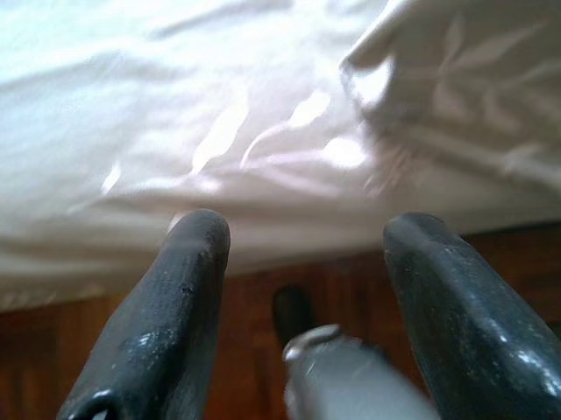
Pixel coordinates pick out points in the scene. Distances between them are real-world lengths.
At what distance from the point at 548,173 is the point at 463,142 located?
0.06m

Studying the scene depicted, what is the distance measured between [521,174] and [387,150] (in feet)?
0.29

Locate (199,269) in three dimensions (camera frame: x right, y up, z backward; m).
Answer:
(-0.016, -0.012, -0.069)

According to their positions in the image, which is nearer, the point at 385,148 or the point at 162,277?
the point at 162,277

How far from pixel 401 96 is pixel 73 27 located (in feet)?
0.80

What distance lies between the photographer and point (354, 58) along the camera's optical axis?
226 millimetres

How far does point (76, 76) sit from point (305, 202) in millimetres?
192

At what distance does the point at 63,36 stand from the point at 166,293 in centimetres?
28.3

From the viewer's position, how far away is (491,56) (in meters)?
0.20

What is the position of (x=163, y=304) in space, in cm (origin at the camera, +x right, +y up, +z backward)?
(-2.1, -1.6, -6.0)

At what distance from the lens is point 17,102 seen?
0.26 metres

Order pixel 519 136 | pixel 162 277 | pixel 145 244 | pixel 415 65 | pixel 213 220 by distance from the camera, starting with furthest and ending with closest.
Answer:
pixel 145 244, pixel 519 136, pixel 415 65, pixel 213 220, pixel 162 277

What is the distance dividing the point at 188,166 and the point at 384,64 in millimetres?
143

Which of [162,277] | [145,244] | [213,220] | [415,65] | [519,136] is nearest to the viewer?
[162,277]

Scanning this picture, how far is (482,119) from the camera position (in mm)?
221

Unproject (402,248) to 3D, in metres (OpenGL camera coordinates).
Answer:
(0.030, -0.010, -0.089)

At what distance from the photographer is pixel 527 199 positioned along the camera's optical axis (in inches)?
9.41

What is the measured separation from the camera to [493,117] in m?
0.22

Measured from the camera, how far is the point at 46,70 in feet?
0.85

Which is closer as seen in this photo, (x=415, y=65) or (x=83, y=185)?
(x=415, y=65)

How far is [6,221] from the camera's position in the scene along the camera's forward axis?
254mm

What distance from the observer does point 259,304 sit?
2.425 ft

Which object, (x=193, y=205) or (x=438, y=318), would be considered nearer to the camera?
(x=438, y=318)
